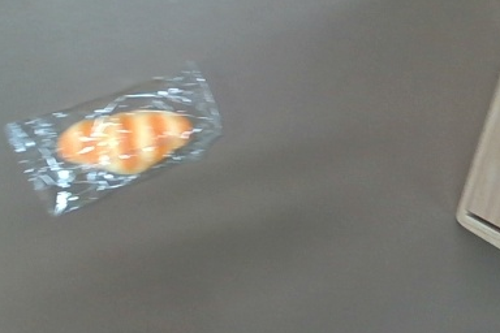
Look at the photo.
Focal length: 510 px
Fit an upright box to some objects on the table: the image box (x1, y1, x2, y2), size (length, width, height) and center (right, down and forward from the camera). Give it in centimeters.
1. plastic wrapped bread: [7, 70, 221, 215]; [20.0, 9.6, 2.7]; [-12.7, -2.5, 49.3] cm

